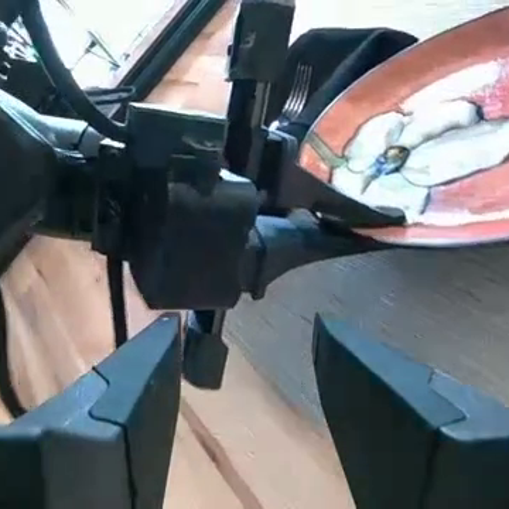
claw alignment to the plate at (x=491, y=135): 139 millimetres right, 30 millimetres up
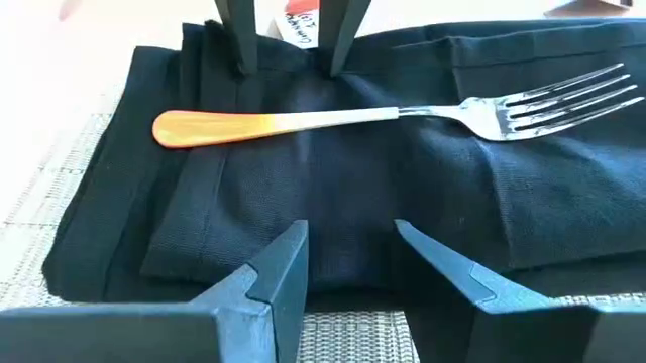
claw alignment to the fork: 63 millimetres right, 35 millimetres up
